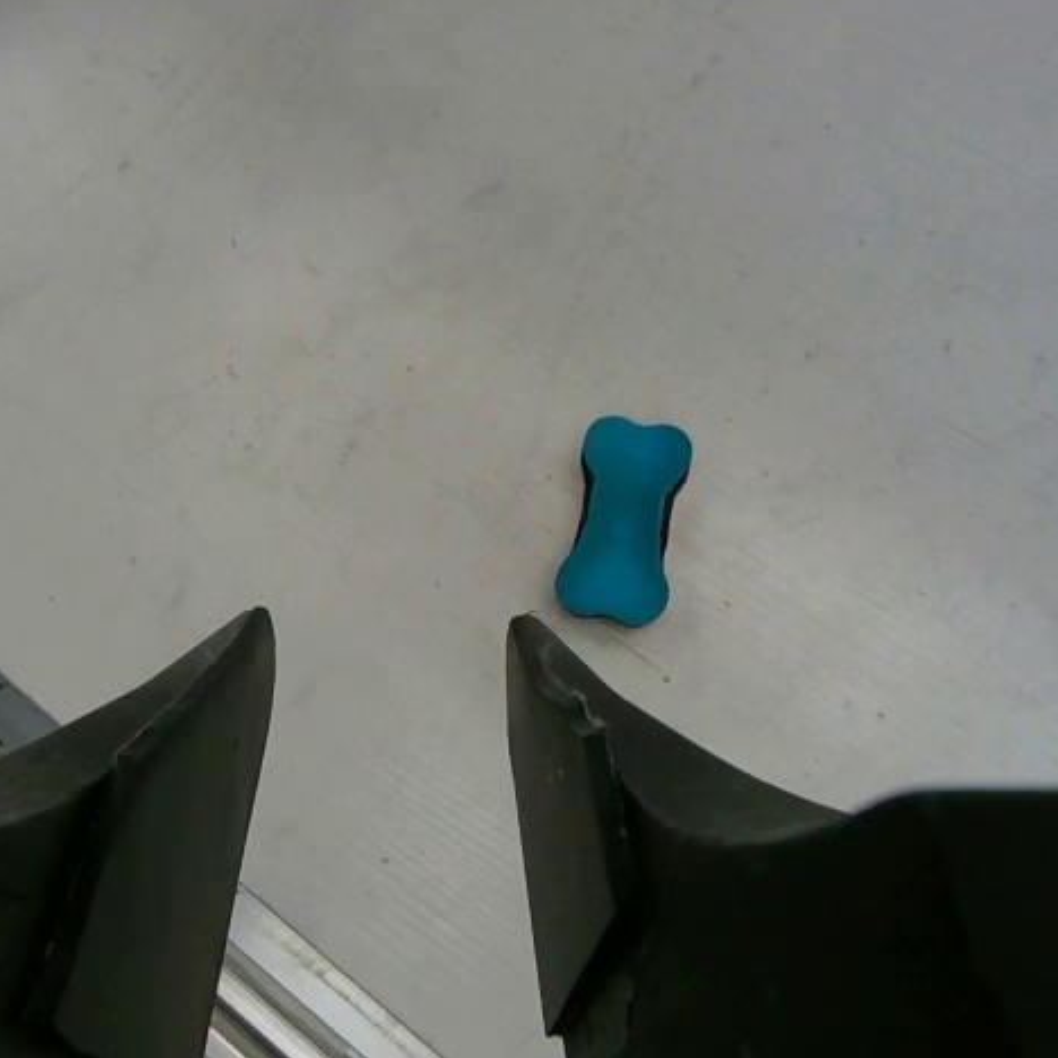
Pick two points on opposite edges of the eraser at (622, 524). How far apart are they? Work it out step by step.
True size ≈ 7.1 cm
Opposite edges: (606, 618), (641, 422)
Size in pixels = √((641 - 606)² + (618 - 422)²) = 199 px
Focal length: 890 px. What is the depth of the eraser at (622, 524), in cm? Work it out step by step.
Distance from the camera = focal length × true size / size in pixels = 890 × 7.1 / 199 = 31.8 cm
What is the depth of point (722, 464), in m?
0.33
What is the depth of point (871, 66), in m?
0.34
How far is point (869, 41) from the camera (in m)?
0.35
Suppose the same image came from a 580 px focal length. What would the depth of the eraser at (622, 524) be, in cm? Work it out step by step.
Distance from the camera = focal length × true size / size in pixels = 580 × 7.1 / 199 = 20.7 cm
